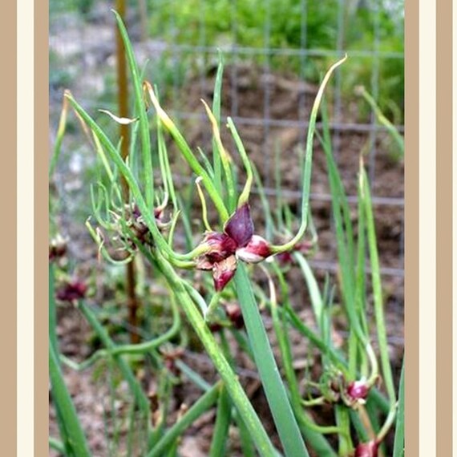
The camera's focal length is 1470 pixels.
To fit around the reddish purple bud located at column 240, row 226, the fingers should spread 1.5 cm.
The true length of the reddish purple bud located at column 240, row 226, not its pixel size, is 2.3 cm.
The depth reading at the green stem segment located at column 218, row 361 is 83.0 cm.
